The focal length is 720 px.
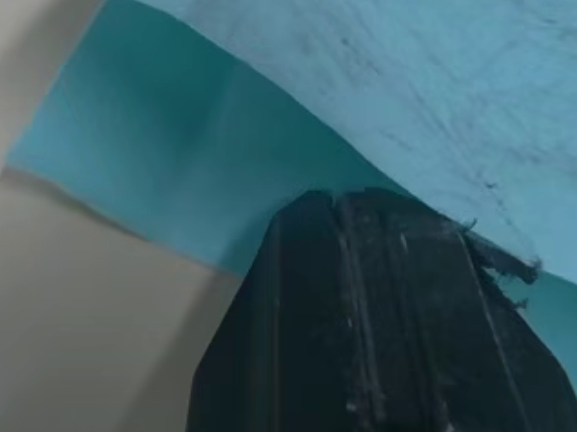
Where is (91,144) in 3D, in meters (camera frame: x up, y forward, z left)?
(0.010, 0.099, 0.027)

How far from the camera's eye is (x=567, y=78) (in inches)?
3.95

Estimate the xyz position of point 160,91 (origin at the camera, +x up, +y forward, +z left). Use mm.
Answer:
(18, 101, 18)

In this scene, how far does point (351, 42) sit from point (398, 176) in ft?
0.06

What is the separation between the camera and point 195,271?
0.10 m

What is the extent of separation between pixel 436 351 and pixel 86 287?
0.05 metres

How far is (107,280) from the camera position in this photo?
0.10 meters

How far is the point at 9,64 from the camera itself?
10.7cm

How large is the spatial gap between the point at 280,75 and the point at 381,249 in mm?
26

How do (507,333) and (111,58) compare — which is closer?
(507,333)

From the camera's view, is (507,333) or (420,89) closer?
(507,333)

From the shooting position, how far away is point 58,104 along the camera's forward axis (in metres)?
0.10

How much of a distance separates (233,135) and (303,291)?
38 millimetres

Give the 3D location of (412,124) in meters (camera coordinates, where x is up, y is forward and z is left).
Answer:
(0.012, 0.090, -0.016)

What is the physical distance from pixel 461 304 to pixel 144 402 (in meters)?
0.04

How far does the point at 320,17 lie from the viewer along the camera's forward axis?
3.51 inches

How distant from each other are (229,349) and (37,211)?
0.149 ft

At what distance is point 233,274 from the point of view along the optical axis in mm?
94

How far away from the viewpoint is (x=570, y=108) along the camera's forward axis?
0.10 m

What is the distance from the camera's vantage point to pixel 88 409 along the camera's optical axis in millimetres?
91
